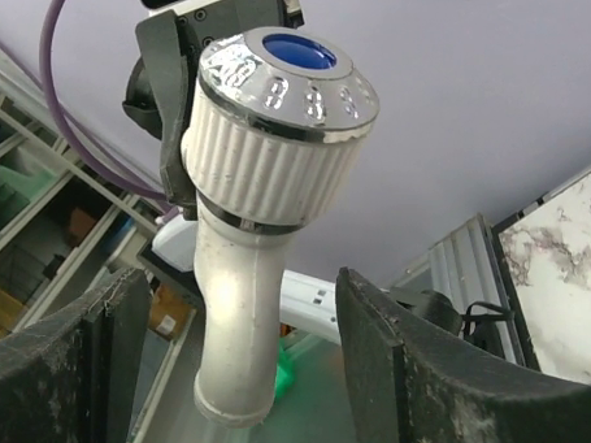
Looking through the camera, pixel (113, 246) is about 258.3 cm away.
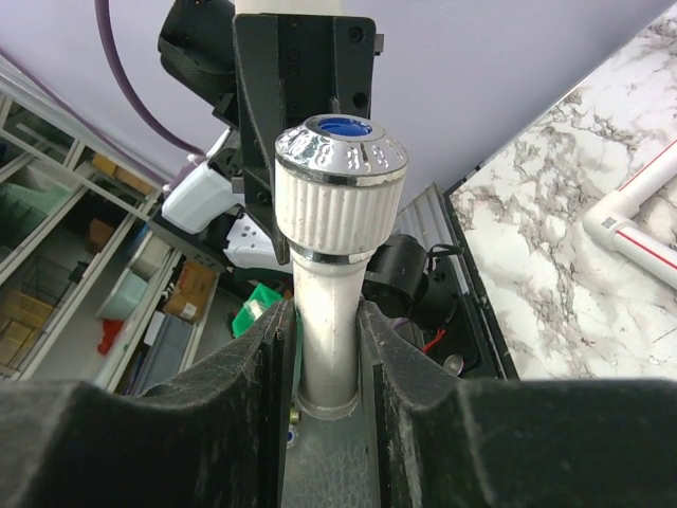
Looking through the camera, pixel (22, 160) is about 223.6 cm away.
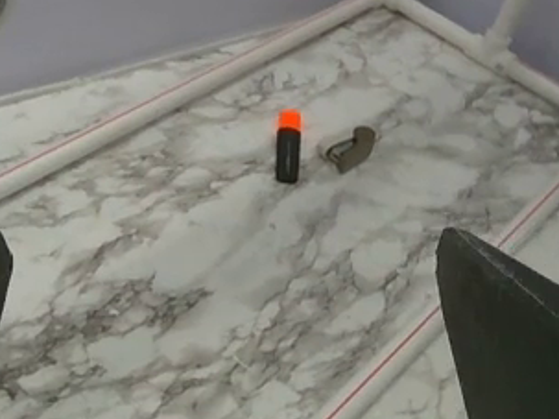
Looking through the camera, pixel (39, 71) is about 82.1 cm away.
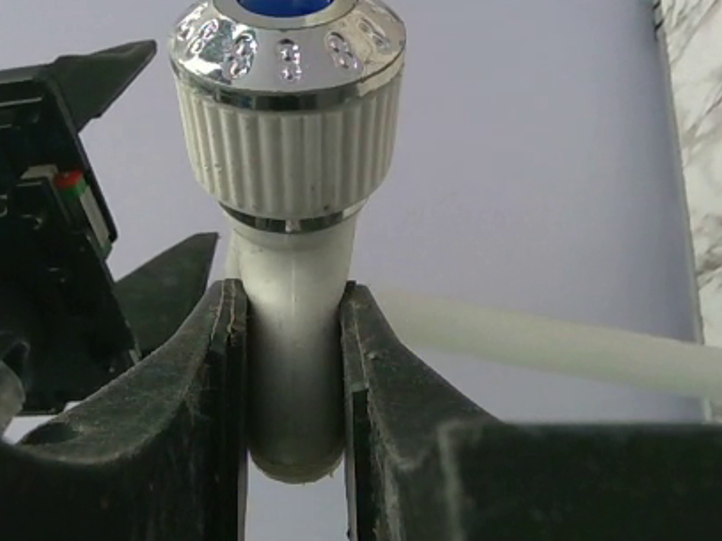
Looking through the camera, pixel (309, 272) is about 12.4 cm away.
